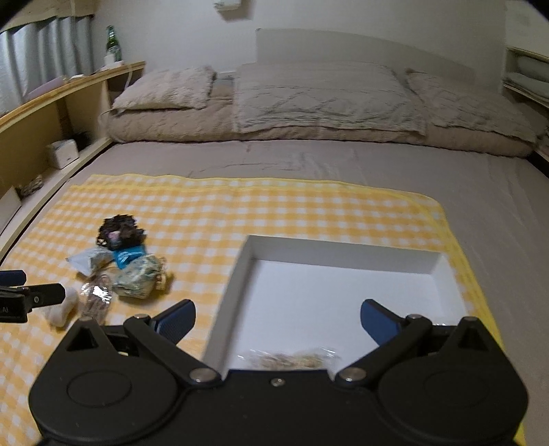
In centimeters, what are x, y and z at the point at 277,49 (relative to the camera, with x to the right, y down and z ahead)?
(-1.6, -83.7, 90.8)

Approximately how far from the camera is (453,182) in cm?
61.1

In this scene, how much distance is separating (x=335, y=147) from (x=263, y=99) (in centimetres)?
29.3

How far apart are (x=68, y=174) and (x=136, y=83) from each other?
1.494 ft

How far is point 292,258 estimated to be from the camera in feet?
1.289

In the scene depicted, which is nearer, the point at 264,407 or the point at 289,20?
the point at 264,407

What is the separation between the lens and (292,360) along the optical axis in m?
0.250

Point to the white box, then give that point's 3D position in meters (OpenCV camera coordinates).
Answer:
(237, 274), at (-0.059, 0.049, 0.340)

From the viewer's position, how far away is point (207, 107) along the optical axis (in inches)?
31.73

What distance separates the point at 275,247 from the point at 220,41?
3.475 ft

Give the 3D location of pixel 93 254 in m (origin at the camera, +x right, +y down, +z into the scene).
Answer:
(-0.329, 0.028, 0.358)

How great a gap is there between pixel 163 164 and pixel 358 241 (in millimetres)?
579

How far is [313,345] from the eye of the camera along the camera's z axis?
0.964ft

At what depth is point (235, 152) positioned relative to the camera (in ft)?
2.418

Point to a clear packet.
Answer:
(292, 359)

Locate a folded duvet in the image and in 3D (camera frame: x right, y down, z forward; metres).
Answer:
(326, 100), at (0.155, -0.476, 0.778)

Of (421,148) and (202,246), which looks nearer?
(202,246)

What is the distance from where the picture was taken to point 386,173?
0.633 metres

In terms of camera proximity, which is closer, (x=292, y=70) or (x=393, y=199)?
(x=393, y=199)

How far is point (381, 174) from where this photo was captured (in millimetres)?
629
